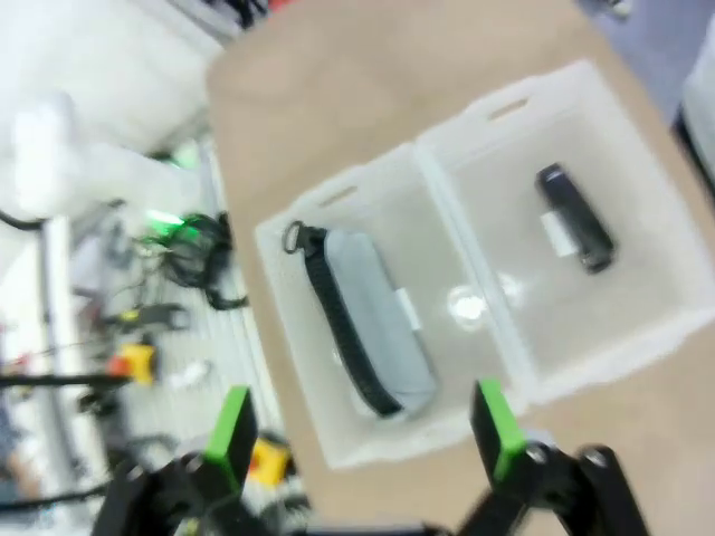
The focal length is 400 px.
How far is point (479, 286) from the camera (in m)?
0.36
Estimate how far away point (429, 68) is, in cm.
48.7
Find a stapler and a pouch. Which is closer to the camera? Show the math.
Stapler: at (575, 218), depth ≈ 35.1 cm
Pouch: at (374, 324), depth ≈ 43.8 cm
Comparison: 35.1 < 43.8
Closer: stapler
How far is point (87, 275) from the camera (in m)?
1.29
